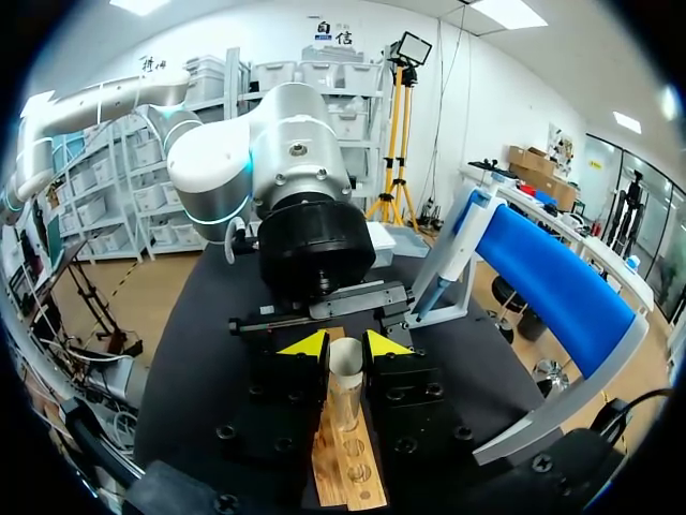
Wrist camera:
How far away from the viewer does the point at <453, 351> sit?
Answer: Its depth is about 0.35 m.
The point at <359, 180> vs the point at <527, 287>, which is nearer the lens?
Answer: The point at <527, 287> is nearer the lens.
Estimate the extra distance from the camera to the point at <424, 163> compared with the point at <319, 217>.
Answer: By about 2.22 m.
